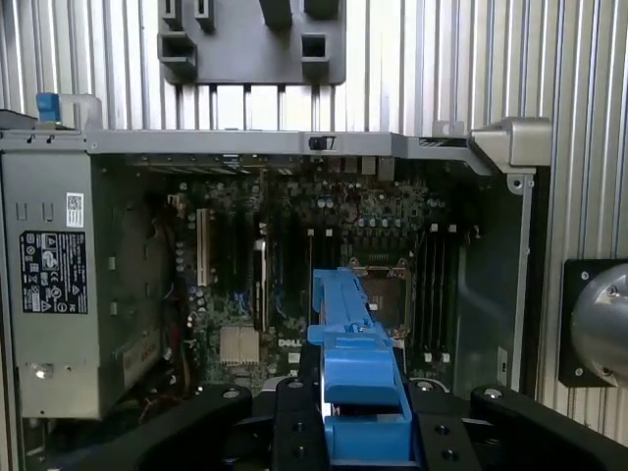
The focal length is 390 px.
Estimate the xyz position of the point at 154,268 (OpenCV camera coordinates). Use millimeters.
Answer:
(-168, 29, 408)

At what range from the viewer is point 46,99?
11.33 inches

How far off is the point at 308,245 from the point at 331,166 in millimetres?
92

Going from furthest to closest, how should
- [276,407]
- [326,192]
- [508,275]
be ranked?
1. [326,192]
2. [508,275]
3. [276,407]

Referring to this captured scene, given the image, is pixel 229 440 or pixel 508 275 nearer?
pixel 229 440

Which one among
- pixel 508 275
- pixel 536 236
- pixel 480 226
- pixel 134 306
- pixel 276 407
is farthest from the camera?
pixel 480 226

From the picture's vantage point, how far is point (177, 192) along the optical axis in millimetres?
440

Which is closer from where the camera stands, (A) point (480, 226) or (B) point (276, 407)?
(B) point (276, 407)

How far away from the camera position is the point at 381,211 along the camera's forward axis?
44.0 cm

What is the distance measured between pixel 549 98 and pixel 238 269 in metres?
0.408

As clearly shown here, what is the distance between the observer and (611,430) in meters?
0.500

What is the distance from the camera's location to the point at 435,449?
0.267ft

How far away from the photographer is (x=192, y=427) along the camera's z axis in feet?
0.304

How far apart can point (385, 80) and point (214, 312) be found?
33.2cm

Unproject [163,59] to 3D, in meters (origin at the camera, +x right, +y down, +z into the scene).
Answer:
(-0.155, -0.188, 0.399)

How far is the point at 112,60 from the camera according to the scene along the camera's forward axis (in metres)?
0.439

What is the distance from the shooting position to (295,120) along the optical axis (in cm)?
44.6

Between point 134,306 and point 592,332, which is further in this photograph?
point 592,332

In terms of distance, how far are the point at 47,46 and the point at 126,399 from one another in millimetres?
404

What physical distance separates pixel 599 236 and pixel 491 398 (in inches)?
18.32

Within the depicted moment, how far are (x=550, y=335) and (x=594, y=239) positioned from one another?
12.7 centimetres

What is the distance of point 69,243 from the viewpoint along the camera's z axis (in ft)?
0.972

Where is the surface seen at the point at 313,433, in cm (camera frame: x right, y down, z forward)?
(0.0, 4.4, 8.9)
